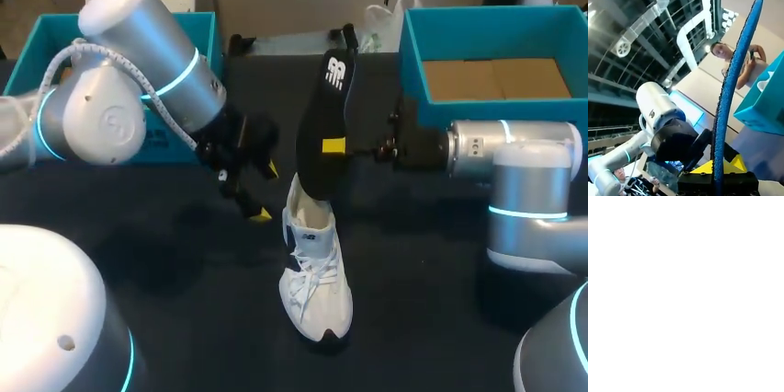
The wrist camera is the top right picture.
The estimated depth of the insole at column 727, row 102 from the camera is 0.07 m.
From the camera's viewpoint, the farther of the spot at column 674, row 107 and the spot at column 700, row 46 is the spot at column 700, row 46.
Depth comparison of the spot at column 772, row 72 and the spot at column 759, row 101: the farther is the spot at column 772, row 72.
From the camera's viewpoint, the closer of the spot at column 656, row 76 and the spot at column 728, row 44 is the spot at column 728, row 44.
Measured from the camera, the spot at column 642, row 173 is 2.32 m away.
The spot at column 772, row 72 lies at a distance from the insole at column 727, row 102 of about 0.53 m.
